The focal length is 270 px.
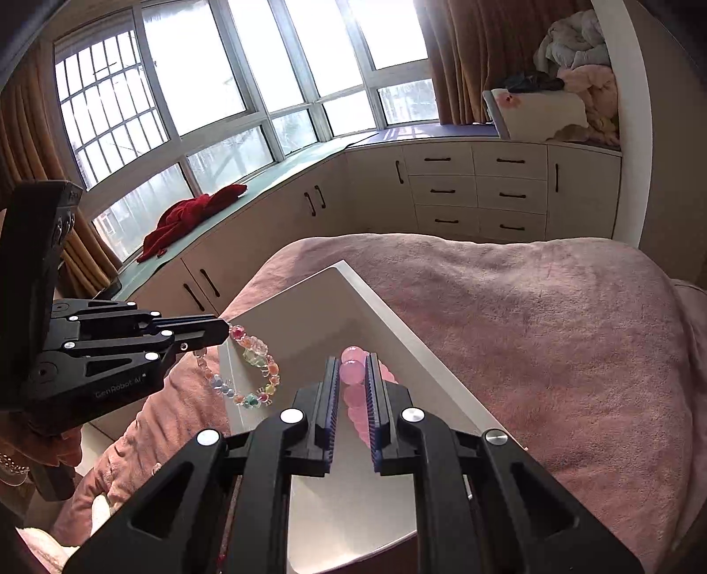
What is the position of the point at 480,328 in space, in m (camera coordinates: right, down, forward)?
(0.149, 0.041, 0.294)

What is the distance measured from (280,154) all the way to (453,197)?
48.96 inches

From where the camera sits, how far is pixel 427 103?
1.471 meters

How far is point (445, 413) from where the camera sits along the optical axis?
0.194 metres

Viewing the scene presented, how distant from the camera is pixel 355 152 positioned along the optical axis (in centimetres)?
135.0

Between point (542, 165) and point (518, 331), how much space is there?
1.042 metres

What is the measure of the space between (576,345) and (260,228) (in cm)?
110.9

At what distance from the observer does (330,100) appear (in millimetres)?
1792

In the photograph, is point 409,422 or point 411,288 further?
point 411,288

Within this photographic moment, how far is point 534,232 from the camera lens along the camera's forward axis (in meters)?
1.086

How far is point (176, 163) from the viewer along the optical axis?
1176mm

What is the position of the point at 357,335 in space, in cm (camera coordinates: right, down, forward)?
(0.5, 5.6, 36.6)

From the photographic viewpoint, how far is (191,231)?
96.4 cm

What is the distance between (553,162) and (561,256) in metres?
0.900

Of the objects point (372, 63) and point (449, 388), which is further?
point (372, 63)

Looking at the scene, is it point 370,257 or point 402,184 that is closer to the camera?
point 370,257

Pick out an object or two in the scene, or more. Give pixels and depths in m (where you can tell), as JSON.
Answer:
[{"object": "white open box", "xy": [317, 324], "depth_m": 0.367}, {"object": "red cloth", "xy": [185, 220], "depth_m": 0.959}, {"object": "pink bead bracelet", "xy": [353, 366]}]

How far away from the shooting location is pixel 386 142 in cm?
122.4
